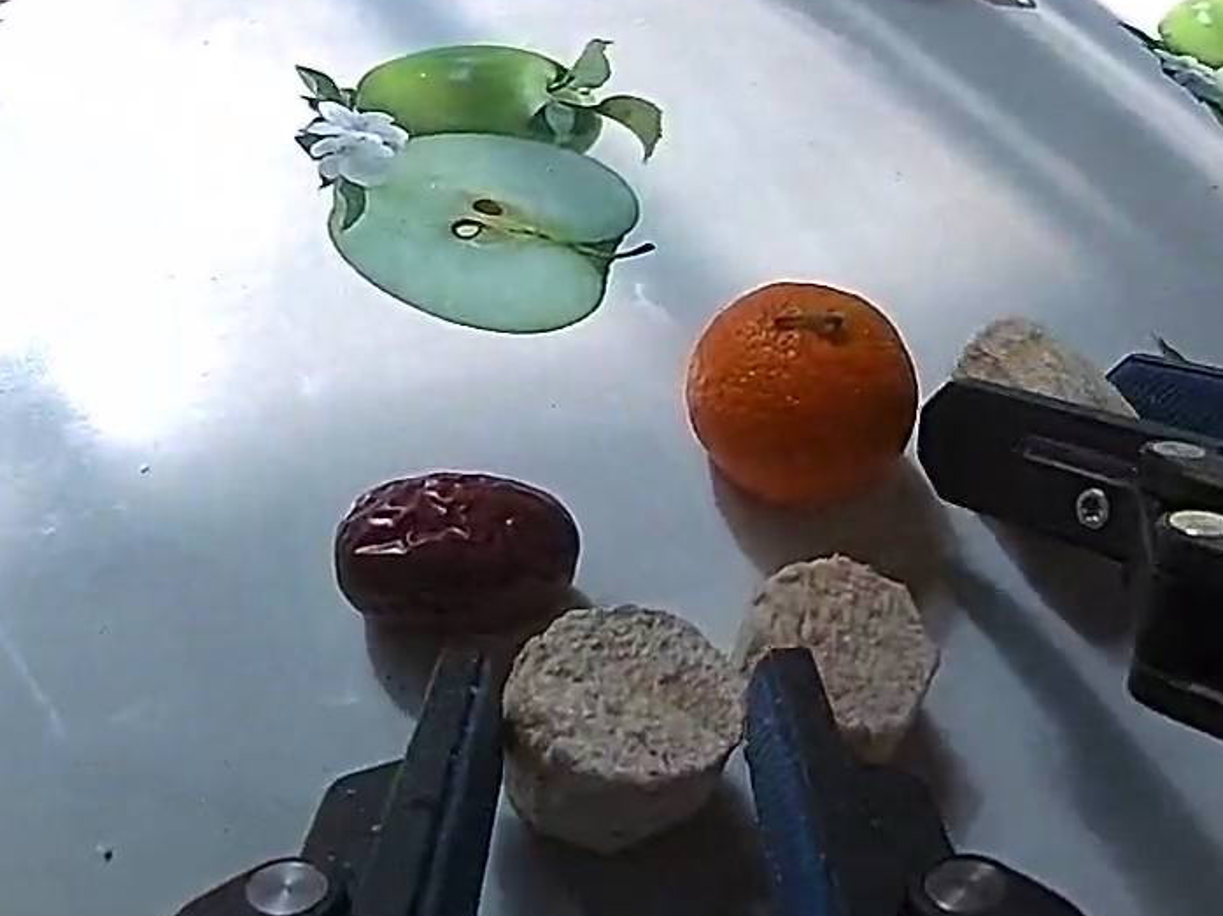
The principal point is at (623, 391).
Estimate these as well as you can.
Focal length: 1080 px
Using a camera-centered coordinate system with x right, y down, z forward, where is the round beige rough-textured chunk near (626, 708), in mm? (0, 35, 119)
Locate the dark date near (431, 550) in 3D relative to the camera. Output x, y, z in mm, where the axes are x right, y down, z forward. (-24, 19, 133)
